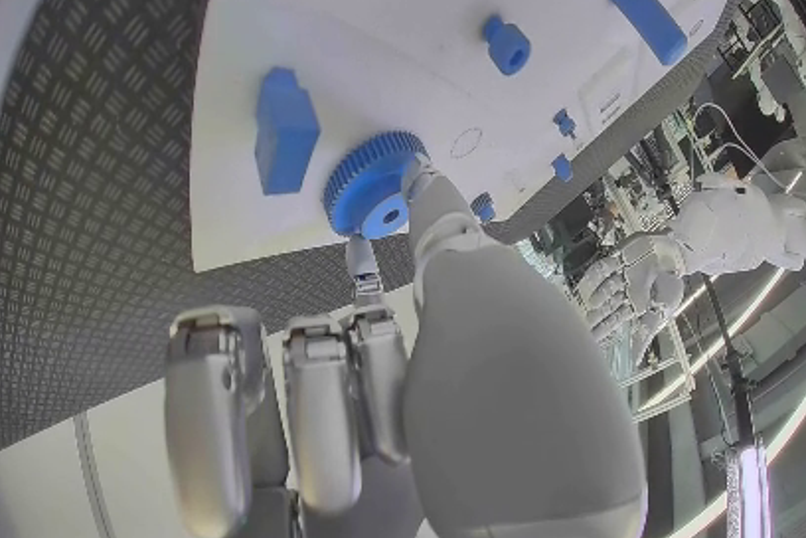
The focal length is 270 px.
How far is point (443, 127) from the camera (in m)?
0.129
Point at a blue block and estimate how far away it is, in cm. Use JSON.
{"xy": [287, 123], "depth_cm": 5.4}
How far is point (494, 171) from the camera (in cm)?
21.5
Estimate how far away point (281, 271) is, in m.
0.165
